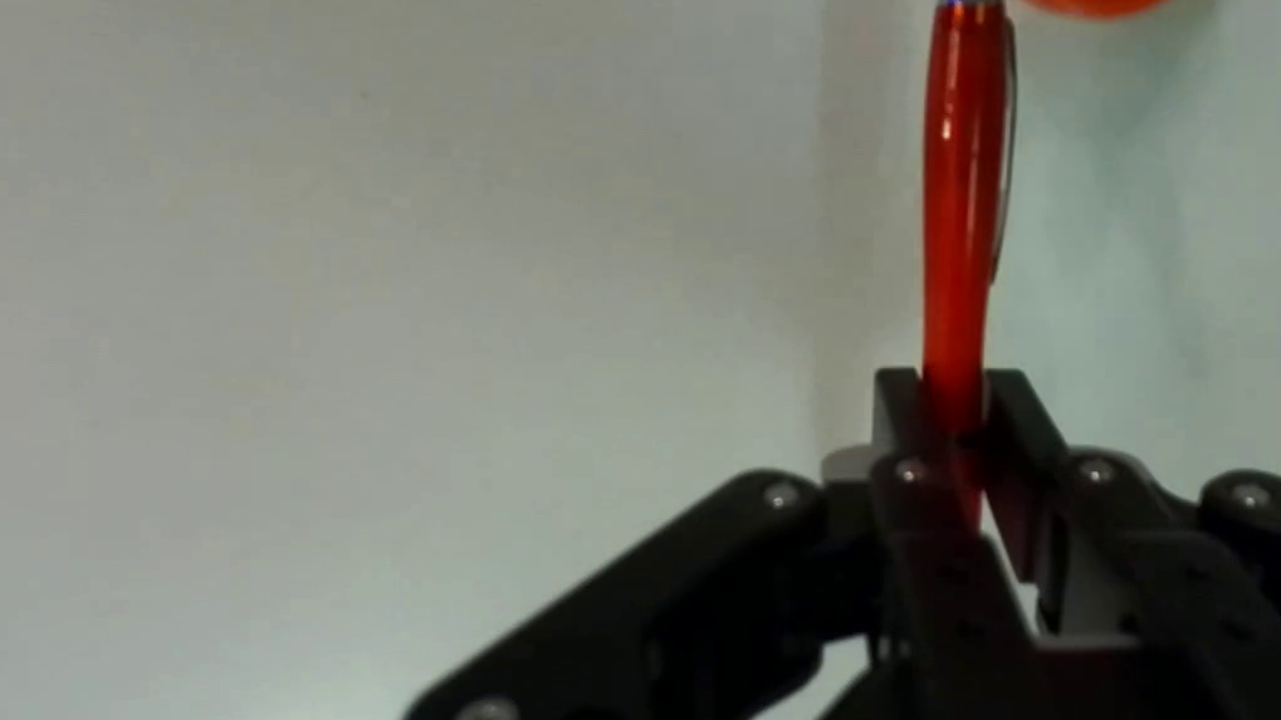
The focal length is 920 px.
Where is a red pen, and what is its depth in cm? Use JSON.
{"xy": [971, 47], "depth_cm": 14.3}
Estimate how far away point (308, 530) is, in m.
0.210
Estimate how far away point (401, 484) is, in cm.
20.8
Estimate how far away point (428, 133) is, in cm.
18.0
